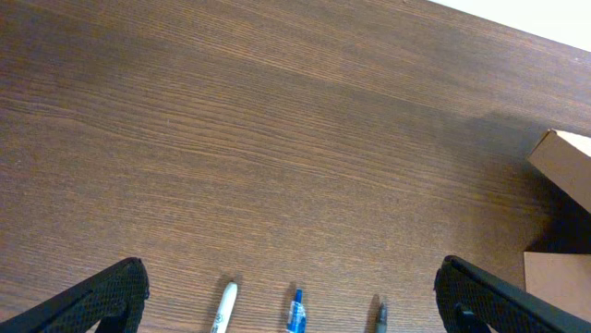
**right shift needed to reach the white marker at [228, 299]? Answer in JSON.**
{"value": false}

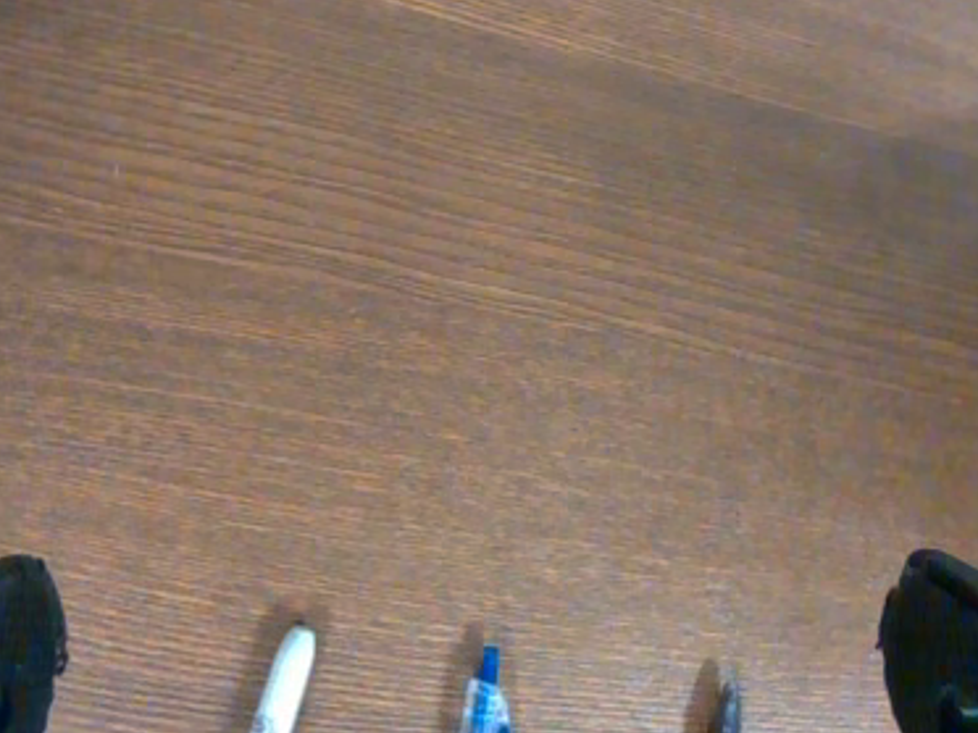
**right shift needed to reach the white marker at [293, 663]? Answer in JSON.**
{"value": false}

